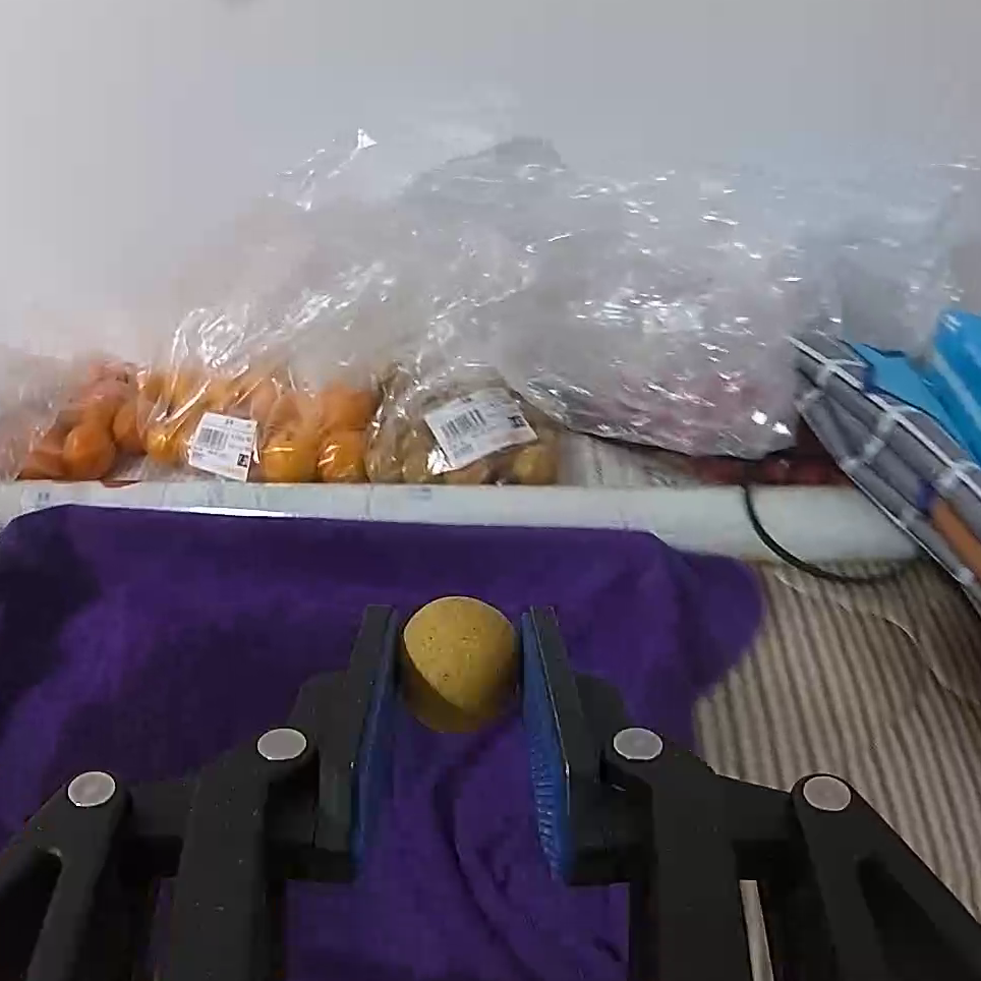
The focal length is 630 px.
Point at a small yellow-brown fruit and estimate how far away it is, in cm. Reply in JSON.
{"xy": [458, 664], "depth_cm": 10.9}
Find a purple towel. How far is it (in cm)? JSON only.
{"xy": [204, 638], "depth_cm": 27.9}
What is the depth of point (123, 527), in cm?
30.9
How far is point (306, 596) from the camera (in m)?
0.29
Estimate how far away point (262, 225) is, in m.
0.39
